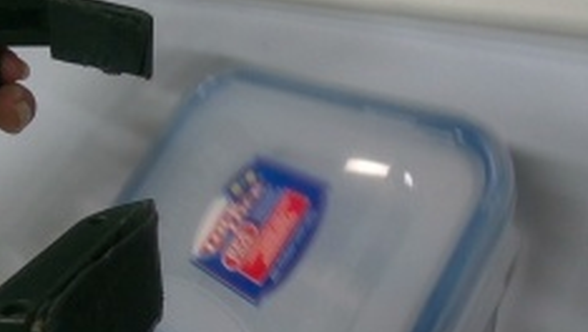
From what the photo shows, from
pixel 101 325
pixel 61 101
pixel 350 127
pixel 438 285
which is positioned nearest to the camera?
pixel 101 325

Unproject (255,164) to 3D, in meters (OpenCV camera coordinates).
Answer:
(-0.011, 0.000, 0.161)

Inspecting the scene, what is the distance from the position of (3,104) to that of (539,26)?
0.196 m

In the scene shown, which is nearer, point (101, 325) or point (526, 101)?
point (101, 325)

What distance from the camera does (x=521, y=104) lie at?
0.182 m

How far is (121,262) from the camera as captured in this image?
7.2cm

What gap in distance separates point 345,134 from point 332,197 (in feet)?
0.062

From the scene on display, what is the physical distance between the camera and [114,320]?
2.72 inches

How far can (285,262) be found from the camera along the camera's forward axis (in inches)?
5.44

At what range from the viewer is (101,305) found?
2.61 inches

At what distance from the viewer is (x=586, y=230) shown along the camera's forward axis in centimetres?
15.1

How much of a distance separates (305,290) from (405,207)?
0.103 feet

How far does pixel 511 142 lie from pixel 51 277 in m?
0.154

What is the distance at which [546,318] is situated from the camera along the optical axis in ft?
0.477

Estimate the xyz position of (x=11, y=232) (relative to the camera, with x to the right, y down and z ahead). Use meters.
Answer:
(-0.157, 0.038, 0.311)

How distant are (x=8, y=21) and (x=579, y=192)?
0.658 feet

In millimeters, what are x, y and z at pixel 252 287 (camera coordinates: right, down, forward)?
(-10, 31, 140)

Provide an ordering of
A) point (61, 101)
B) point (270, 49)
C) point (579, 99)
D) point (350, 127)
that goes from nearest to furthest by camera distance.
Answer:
point (350, 127)
point (579, 99)
point (270, 49)
point (61, 101)

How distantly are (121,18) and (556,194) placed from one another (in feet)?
0.531

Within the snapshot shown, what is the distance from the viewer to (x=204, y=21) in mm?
310

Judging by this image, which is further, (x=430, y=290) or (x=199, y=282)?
(x=199, y=282)

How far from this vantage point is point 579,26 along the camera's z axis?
172 mm

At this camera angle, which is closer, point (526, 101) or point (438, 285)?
point (438, 285)
